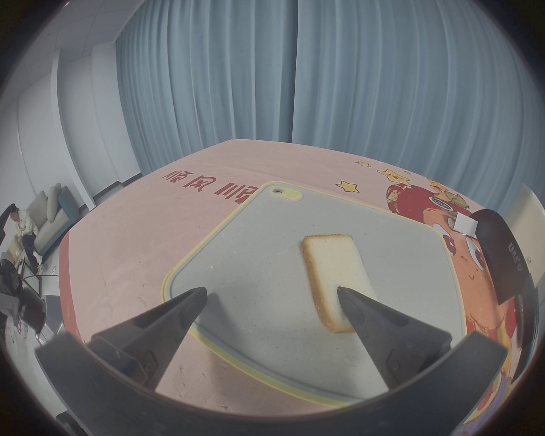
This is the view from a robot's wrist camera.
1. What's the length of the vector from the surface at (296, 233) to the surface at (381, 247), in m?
0.084 meters.
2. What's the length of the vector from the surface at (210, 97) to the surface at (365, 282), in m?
1.371 meters.
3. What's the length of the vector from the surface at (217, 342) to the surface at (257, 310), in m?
0.033 meters.
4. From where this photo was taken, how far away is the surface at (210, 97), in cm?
88.9 centimeters.
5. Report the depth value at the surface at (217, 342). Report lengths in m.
0.070 meters.
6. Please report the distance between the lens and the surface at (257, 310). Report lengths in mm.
86 millimeters.
